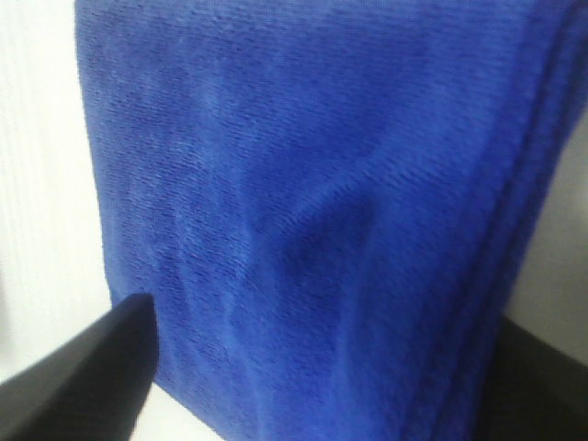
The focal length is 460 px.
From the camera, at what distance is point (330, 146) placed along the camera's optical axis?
103mm

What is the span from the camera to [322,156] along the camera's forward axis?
0.346ft

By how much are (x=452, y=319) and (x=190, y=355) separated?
9.2 centimetres

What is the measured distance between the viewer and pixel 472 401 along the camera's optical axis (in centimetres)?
10.1

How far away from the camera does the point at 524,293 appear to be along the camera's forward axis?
0.306 feet

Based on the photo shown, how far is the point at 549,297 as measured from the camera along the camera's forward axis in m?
0.09

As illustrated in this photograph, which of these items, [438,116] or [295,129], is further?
[295,129]

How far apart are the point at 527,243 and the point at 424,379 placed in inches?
1.33

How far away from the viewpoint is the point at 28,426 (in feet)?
0.21

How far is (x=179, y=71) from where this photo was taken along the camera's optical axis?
12.9 centimetres

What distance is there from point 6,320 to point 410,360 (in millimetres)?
266

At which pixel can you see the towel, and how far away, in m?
(303, 184), 0.109 m

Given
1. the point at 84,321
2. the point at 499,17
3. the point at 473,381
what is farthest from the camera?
the point at 84,321

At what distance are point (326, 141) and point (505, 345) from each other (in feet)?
0.18

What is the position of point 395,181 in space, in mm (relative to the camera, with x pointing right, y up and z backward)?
(19, 4, -88)

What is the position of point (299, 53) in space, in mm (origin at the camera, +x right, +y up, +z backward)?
(1, 34, -104)

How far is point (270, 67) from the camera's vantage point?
109 mm

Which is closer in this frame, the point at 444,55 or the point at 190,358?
the point at 444,55
